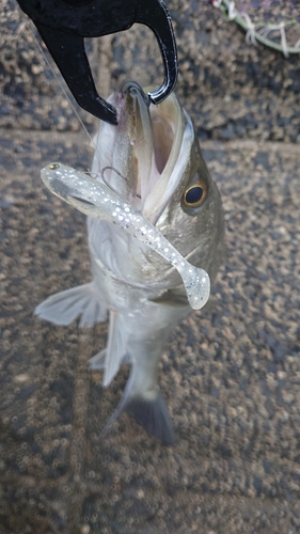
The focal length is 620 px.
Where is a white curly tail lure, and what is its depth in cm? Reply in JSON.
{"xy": [126, 219], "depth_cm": 24.7}
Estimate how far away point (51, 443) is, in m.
0.356
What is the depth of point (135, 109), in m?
0.250
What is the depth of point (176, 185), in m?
0.278
